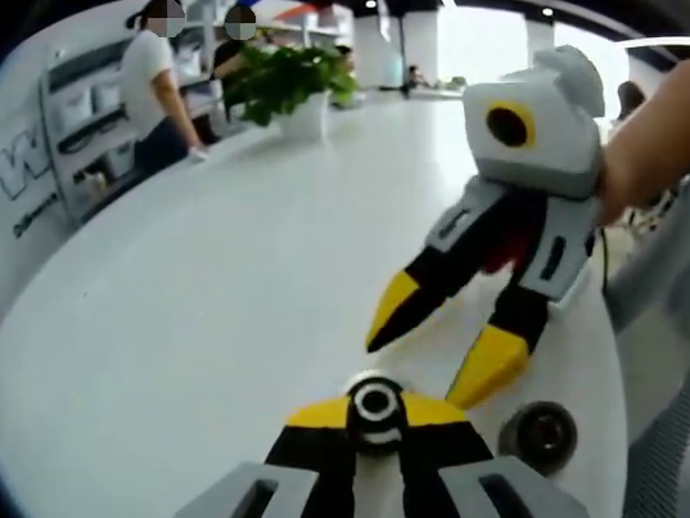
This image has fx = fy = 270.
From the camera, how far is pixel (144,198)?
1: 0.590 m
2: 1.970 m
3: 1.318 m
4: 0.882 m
1: 0.590 m
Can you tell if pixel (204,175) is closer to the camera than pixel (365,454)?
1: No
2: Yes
1: No
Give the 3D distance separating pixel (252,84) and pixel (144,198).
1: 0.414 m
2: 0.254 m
1: 0.414 m
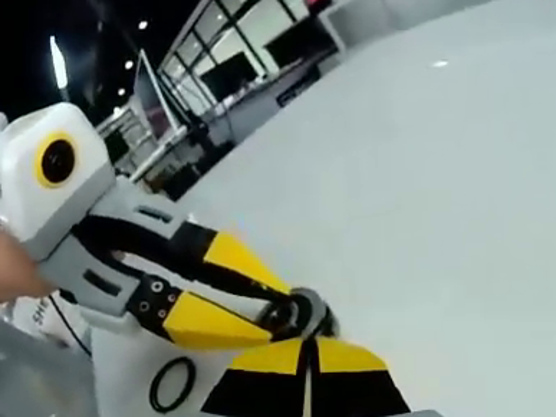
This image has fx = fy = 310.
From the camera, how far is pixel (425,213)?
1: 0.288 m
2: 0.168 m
2: 0.168 m
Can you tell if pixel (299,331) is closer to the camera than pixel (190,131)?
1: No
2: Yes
2: Yes
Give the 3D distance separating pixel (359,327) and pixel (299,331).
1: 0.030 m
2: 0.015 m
1: 0.030 m
